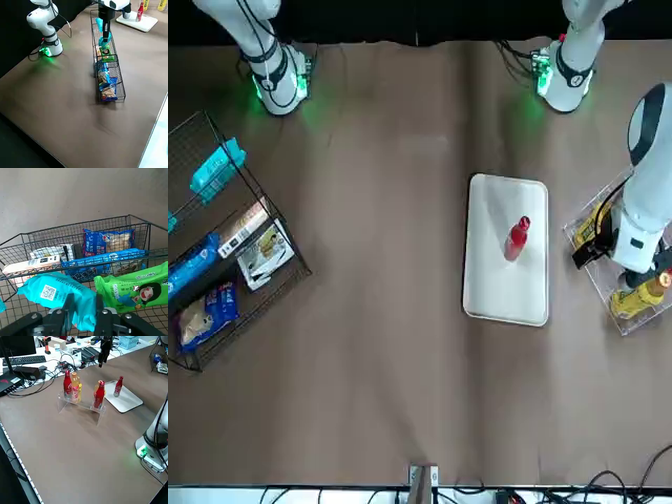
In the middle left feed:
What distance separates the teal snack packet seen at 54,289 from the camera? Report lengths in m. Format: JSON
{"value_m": 0.159}
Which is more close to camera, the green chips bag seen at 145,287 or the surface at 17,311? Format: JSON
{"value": "green chips bag seen at 145,287"}
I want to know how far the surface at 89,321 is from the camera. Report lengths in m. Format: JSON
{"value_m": 0.134}
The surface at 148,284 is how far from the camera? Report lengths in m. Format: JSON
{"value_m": 0.159}
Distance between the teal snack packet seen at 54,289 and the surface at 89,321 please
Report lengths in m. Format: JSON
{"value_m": 0.053}
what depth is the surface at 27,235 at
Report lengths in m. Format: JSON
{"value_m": 0.567}
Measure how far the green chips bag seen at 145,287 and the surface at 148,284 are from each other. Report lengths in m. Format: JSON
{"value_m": 0.005}
